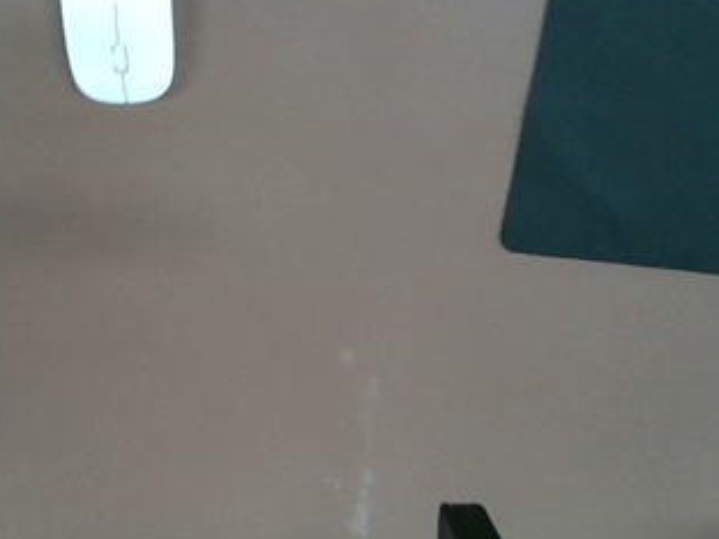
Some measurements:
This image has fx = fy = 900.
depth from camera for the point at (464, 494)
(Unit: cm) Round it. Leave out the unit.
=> 61
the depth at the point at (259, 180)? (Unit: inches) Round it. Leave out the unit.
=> 20
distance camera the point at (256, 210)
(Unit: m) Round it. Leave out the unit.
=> 0.52
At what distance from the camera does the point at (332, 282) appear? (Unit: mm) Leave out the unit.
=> 538
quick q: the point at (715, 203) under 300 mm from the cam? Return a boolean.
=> False
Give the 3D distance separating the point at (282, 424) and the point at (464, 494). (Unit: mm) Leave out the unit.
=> 129
